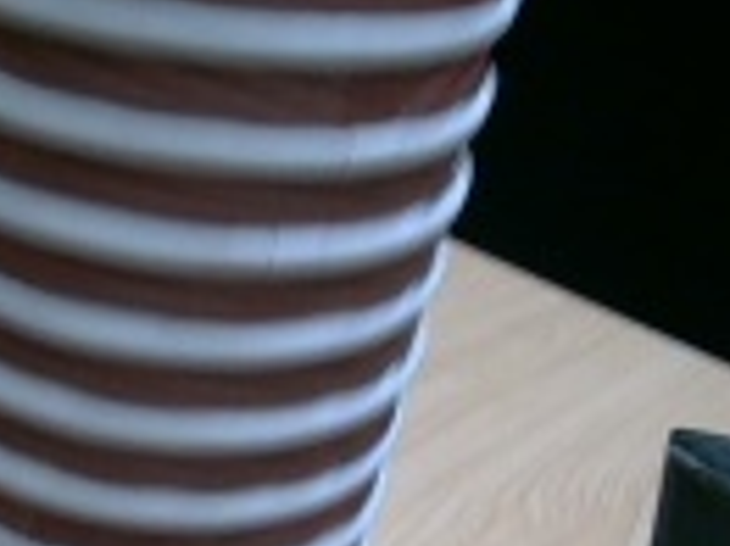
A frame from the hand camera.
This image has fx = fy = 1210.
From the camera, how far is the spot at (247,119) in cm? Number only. 15.0
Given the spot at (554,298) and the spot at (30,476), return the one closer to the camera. spot at (30,476)
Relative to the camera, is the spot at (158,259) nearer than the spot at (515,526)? Yes.
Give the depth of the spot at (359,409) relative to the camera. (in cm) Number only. 18.1
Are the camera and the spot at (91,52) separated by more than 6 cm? Yes.
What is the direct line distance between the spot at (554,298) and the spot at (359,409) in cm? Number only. 45.1
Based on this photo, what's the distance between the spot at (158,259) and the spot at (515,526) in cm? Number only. 31.2
